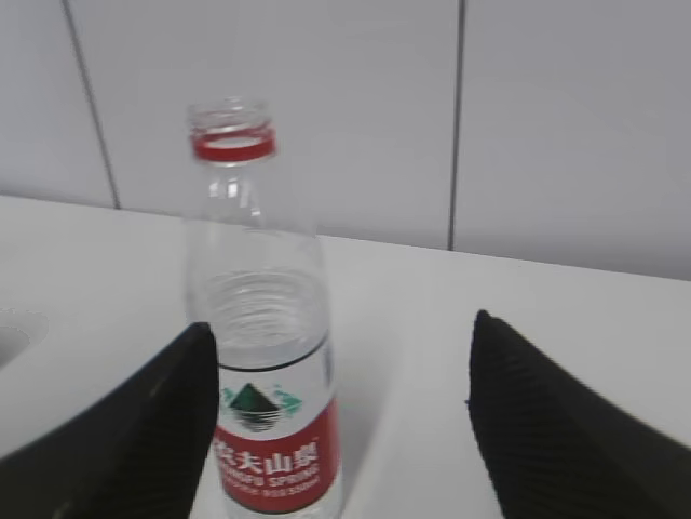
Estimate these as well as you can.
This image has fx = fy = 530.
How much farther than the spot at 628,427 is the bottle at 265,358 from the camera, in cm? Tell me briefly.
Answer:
I'd say 14.1 cm.
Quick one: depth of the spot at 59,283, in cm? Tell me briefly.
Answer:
Estimated at 51.7 cm.
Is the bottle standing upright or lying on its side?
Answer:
Standing upright
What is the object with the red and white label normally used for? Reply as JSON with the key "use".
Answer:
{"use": "holding drinking water"}
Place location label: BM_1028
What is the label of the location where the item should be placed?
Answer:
The item should be placed at the location labelled BM_1028.
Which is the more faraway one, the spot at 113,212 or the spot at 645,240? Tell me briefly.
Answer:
The more distant is the spot at 113,212.
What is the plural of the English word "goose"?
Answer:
Geese
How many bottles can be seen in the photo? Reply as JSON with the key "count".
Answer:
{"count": 1}
